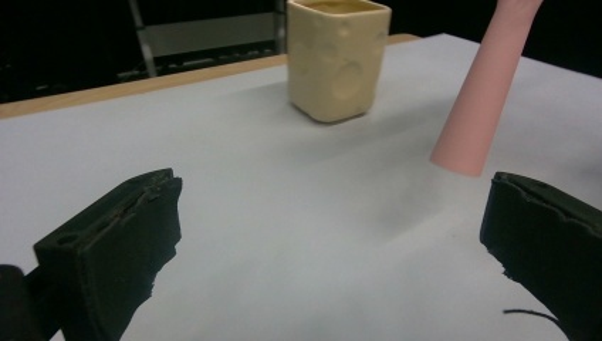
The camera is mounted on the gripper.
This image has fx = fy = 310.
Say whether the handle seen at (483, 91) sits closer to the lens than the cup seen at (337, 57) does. Yes.
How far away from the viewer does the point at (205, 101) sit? 37.2 centimetres.
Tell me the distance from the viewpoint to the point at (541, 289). 7.3 centimetres.
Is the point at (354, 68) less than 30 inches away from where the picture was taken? Yes.
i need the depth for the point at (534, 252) 7.4 centimetres.
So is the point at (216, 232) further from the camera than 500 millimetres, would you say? No.
